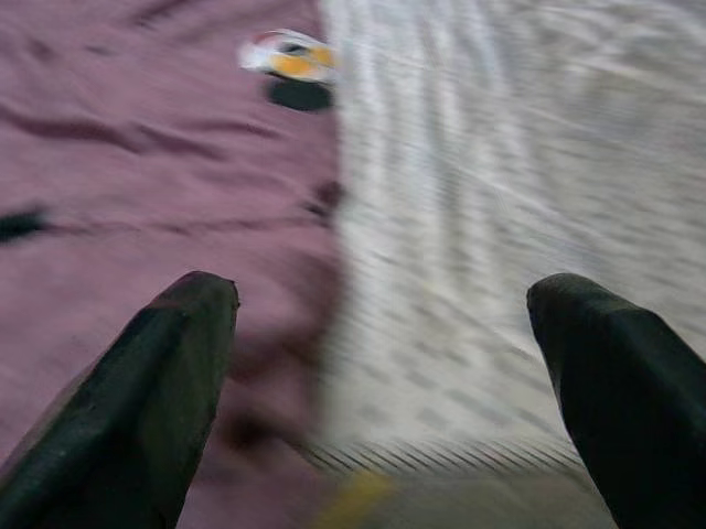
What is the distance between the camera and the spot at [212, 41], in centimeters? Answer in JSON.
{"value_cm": 40.1}
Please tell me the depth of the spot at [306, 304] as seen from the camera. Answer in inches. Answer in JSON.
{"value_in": 9.3}
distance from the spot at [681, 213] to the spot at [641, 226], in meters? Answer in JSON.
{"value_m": 0.030}
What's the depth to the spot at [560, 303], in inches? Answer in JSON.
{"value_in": 3.5}
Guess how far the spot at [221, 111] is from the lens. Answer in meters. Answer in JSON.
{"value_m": 0.317}
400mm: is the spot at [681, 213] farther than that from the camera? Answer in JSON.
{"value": false}
